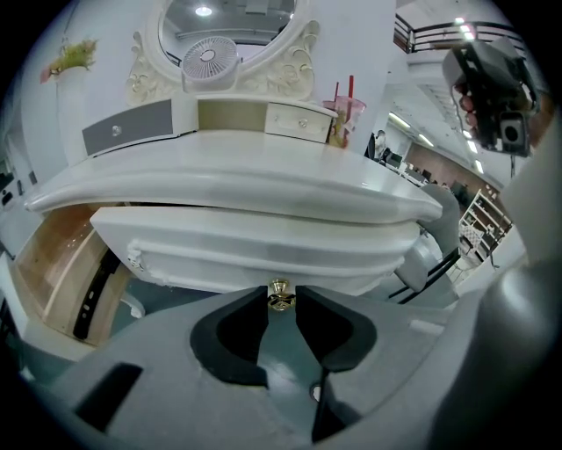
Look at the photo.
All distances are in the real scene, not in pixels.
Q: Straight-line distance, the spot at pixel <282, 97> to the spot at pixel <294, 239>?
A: Approximately 13.3 inches
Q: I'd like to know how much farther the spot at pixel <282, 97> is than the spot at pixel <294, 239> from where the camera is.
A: Approximately 5.9 inches
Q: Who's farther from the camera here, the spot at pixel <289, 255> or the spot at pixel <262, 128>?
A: The spot at pixel <262, 128>
